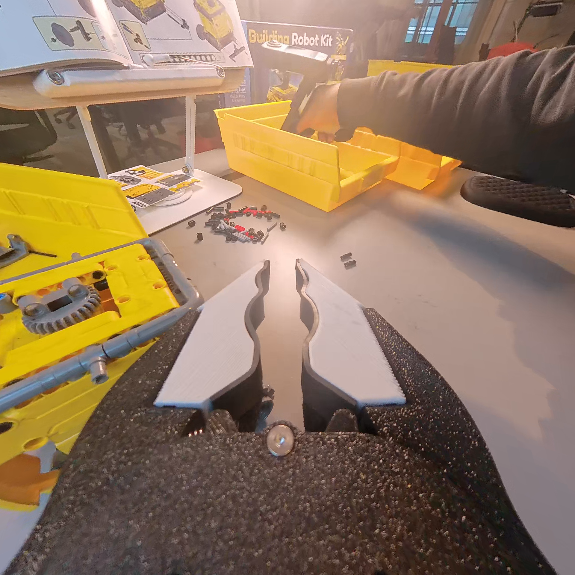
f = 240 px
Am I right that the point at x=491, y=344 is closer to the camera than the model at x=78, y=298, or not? No
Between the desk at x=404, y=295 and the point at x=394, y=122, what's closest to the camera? The desk at x=404, y=295 is closer to the camera.
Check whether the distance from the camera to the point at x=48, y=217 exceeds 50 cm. No
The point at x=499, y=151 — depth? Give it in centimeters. Maybe 30.5 cm.
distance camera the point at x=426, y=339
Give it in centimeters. Approximately 23.5 cm.
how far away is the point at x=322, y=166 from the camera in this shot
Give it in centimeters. Somewhere near 35.5 cm.
